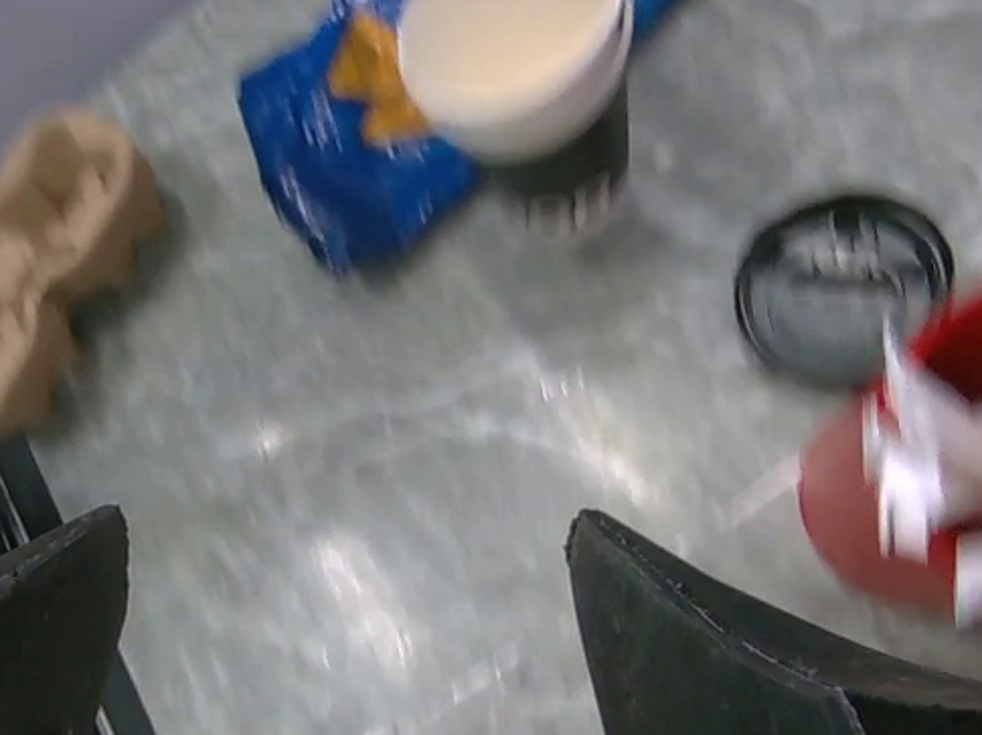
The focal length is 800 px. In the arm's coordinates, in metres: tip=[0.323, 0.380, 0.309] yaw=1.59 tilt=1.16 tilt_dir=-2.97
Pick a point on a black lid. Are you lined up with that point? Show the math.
Black lid: at (853, 262)
Where the gripper would land if lowered straight down: (556, 595)
Offset right in the picture: about 0.154 m
Offset up in the picture: about 0.154 m
Picture right, in the arm's axes = (cos(yaw), sin(yaw)) = (cos(1.59), sin(1.59)) = (-0.019, 1.000)
Picture up, in the arm's axes = (-sin(yaw), cos(yaw)) = (-1.000, -0.019)
Move = offset right * picture right + offset up * picture up = 0.154 * (-0.019, 1.000) + 0.154 * (-1.000, -0.019) = (-0.157, 0.151) m
Target = tip + move = (0.323, 0.380) + (-0.157, 0.151) = (0.166, 0.531) m
Distance to move = sqrt((-0.157)^2 + 0.151^2) = 0.218 m
Lined up (within 0.02 m)? 0.218 >= 0.02, so no
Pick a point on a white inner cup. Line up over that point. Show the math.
White inner cup: at (515, 33)
Where the gripper would land if lowered straight down: (556, 595)
Offset right in the picture: about 0.015 m, ignoring height (the point only appears left of the landing spot because of the viewpoint)
Offset up in the picture: about 0.224 m
Picture right, in the arm's axes = (cos(yaw), sin(yaw)) = (cos(1.59), sin(1.59)) = (-0.019, 1.000)
Picture up, in the arm's axes = (-sin(yaw), cos(yaw)) = (-1.000, -0.019)
Move = offset right * picture right + offset up * picture up = 0.015 * (-0.019, 1.000) + 0.224 * (-1.000, -0.019) = (-0.224, 0.011) m
Target = tip + move = (0.323, 0.380) + (-0.224, 0.011) = (0.099, 0.391) m
Distance to move = sqrt((-0.224)^2 + 0.011^2) = 0.224 m
Already lined up (within 0.02 m)? 0.224 >= 0.02, so no
